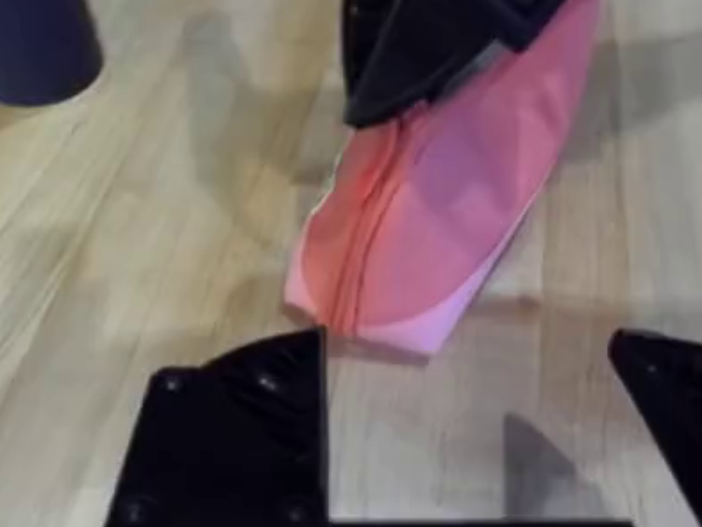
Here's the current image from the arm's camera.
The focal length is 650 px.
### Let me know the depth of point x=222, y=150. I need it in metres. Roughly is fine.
0.36 m

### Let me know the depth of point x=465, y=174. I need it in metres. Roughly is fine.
0.26 m

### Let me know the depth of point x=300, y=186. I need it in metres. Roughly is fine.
0.35 m

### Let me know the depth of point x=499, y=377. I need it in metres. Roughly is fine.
0.30 m

